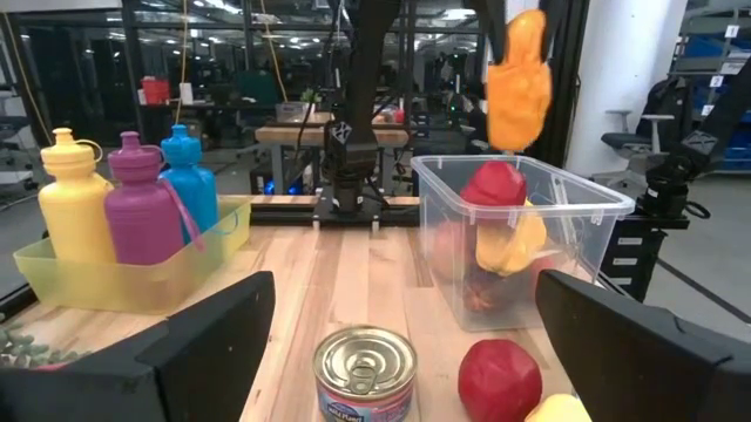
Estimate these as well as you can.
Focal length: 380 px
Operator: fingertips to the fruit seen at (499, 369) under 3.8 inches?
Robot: No.
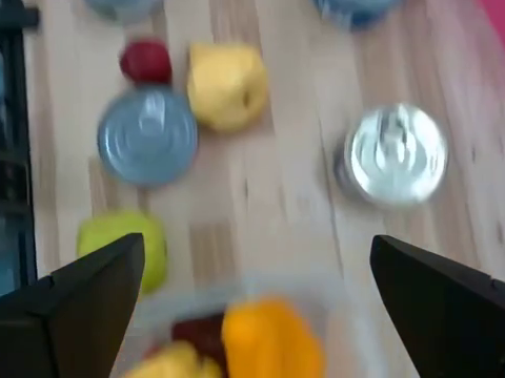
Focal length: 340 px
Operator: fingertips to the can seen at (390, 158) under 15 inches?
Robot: Yes.
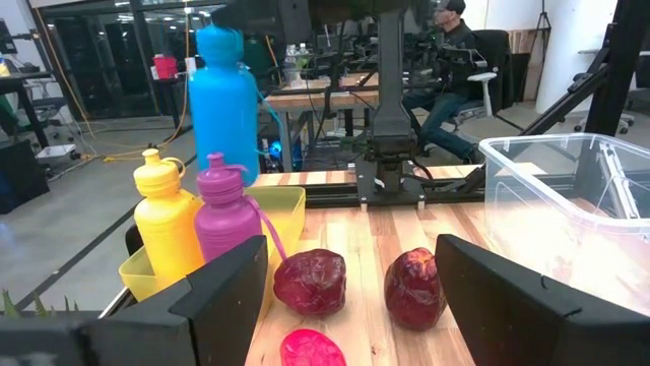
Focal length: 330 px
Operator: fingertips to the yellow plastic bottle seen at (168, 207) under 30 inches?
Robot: Yes.
